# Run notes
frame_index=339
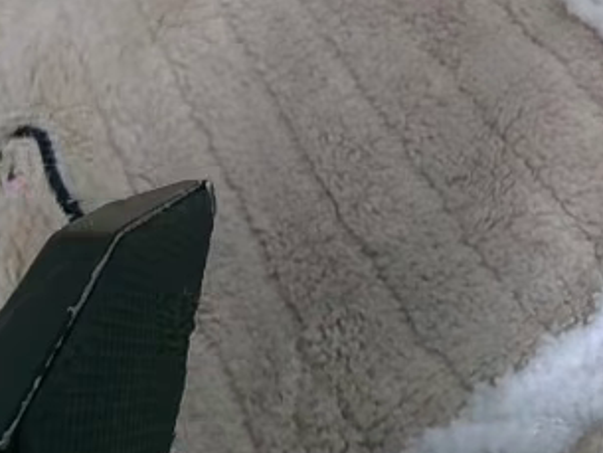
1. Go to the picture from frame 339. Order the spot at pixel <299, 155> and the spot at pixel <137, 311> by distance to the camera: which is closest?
the spot at pixel <137, 311>
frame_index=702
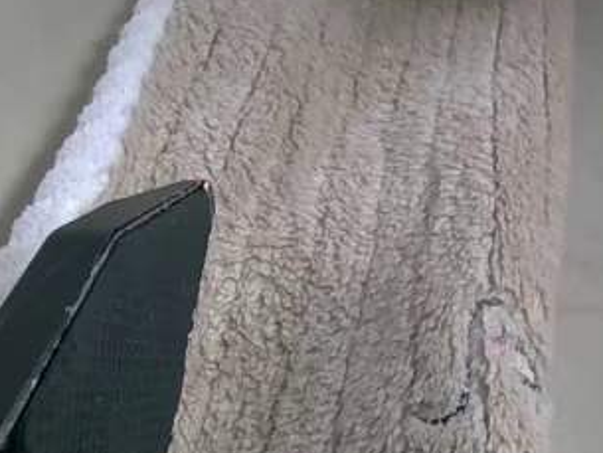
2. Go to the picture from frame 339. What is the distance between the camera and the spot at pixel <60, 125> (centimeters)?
~12.0 cm
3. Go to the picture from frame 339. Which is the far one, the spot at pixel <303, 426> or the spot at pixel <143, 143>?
the spot at pixel <143, 143>
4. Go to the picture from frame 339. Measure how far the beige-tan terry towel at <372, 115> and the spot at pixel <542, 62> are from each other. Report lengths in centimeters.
~2.3 cm
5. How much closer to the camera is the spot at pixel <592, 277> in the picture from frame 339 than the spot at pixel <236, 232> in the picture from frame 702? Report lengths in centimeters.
6.5 cm
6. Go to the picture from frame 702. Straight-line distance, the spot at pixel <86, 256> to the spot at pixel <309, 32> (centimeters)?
~12.5 cm
